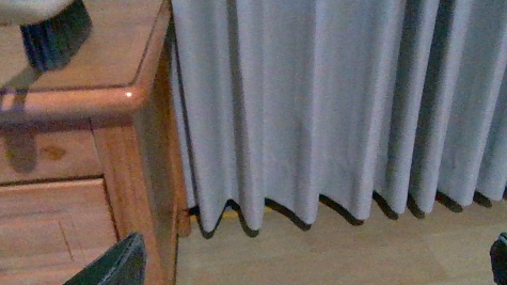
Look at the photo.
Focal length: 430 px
Tell me how far into the scene the hand brush seen at (x=41, y=18) sits, measured from the camera. 0.409 meters.
In which direction and by how much should the end effector translate sideways to align with the hand brush seen at (x=41, y=18)? 0.242 meters to the left.
